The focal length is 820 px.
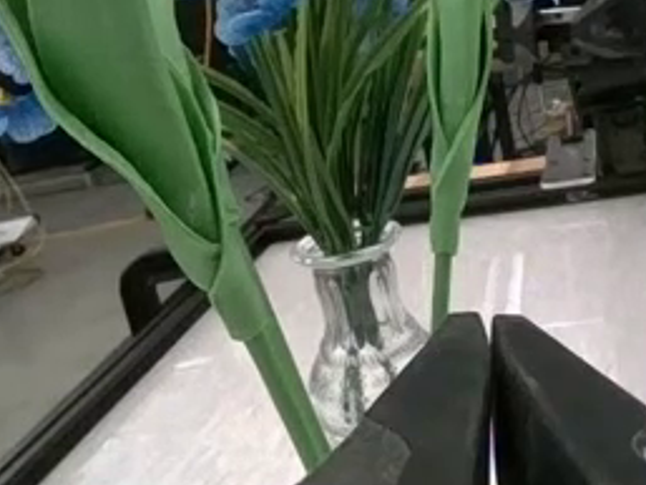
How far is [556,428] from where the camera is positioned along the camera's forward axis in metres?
0.07

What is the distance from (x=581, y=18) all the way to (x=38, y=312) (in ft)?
10.70

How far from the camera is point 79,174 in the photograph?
574.9 cm

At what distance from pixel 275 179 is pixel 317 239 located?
0.109 feet

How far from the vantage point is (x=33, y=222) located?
438.6 centimetres

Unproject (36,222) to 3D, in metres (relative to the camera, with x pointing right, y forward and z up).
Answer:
(-1.480, 4.423, 0.109)

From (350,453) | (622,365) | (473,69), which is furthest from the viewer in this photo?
(622,365)

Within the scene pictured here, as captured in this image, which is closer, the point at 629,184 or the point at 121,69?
the point at 121,69

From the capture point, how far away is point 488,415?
8.0 centimetres

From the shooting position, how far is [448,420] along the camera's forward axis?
7.4 cm

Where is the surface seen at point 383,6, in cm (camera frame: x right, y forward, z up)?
(2.3, 30.6, 9.0)

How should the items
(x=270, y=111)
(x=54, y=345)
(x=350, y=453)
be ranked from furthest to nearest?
(x=54, y=345)
(x=270, y=111)
(x=350, y=453)

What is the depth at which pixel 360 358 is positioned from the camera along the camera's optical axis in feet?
1.21

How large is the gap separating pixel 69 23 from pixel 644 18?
528mm

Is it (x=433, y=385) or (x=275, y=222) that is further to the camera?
(x=275, y=222)

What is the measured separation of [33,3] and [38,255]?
4.39 m

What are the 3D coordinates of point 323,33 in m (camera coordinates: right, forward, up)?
(0.001, 0.300, 0.077)

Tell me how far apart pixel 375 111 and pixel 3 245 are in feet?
13.61

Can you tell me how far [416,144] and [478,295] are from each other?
27.9cm

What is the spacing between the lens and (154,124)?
0.372ft

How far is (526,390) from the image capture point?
0.268ft

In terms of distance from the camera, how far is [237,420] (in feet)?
1.70

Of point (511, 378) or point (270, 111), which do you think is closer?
point (511, 378)
